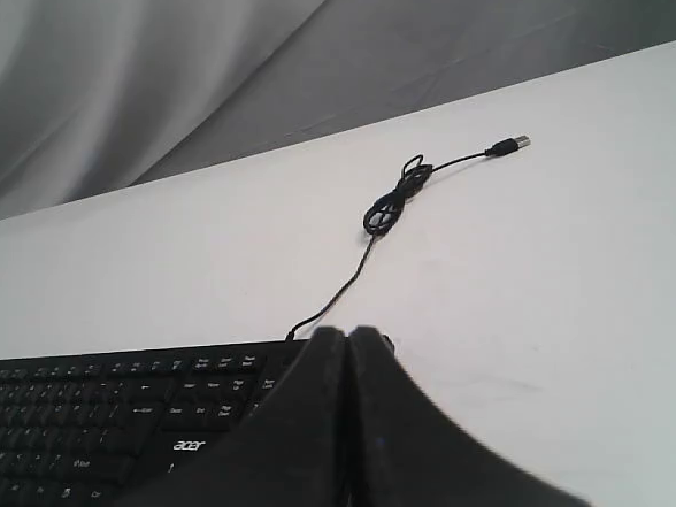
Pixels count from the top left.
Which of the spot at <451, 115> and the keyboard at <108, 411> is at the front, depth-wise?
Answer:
the keyboard at <108, 411>
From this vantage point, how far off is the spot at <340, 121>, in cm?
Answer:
111.5 cm
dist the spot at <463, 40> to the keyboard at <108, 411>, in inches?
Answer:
33.4 in
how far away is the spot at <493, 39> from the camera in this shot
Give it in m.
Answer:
0.976 m
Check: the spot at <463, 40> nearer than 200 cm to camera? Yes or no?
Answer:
yes
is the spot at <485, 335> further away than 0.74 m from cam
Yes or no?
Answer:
no
